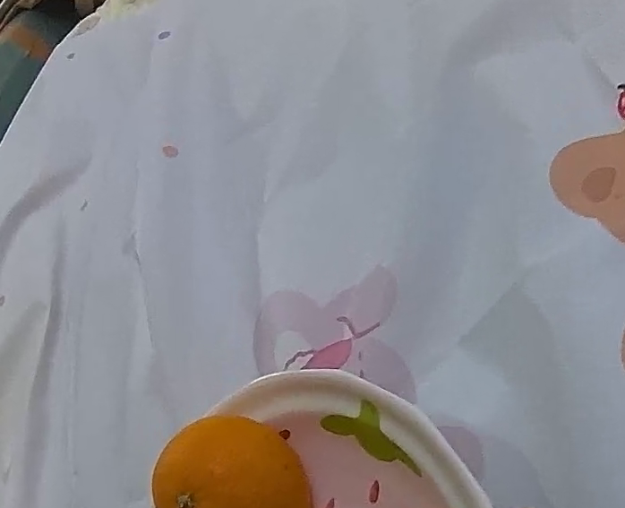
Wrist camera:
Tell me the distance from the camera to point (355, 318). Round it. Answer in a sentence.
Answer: It's roughly 22 centimeters from the lens.
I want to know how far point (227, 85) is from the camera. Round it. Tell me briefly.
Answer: Around 37 centimeters.
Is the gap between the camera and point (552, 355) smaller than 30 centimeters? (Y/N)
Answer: Y.
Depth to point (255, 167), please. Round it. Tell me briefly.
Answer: 32 centimeters from the camera.
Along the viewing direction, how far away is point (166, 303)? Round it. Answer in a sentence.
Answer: It's roughly 29 centimeters from the lens.
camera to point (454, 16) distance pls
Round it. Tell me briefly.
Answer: 25 centimeters.
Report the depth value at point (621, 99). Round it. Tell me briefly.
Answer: Depth: 18 centimeters.
